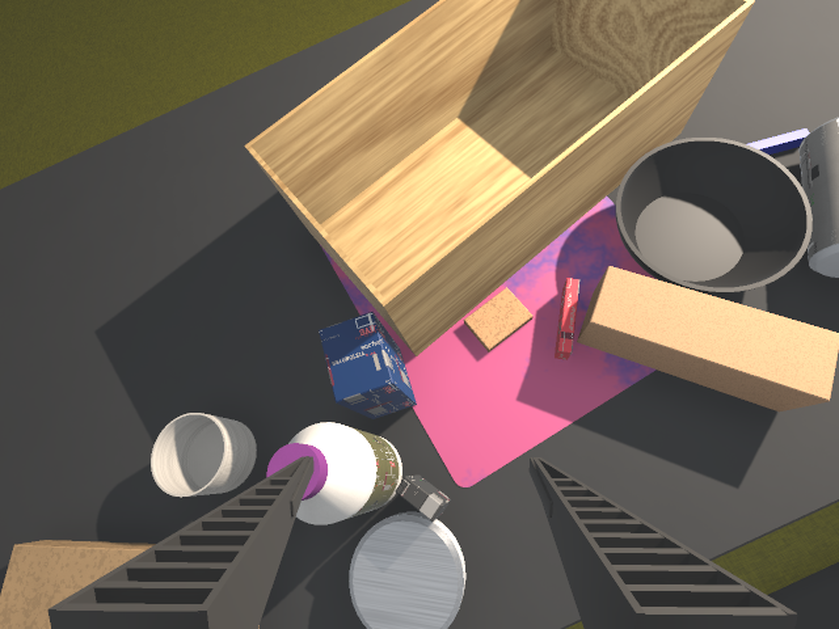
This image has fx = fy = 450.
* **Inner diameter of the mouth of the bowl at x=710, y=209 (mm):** 137
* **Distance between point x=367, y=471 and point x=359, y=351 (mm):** 79
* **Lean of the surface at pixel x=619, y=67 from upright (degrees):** 0
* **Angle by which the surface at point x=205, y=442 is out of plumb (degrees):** 90
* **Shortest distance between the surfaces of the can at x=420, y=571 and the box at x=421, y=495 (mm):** 6
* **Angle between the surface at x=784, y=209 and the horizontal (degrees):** 66
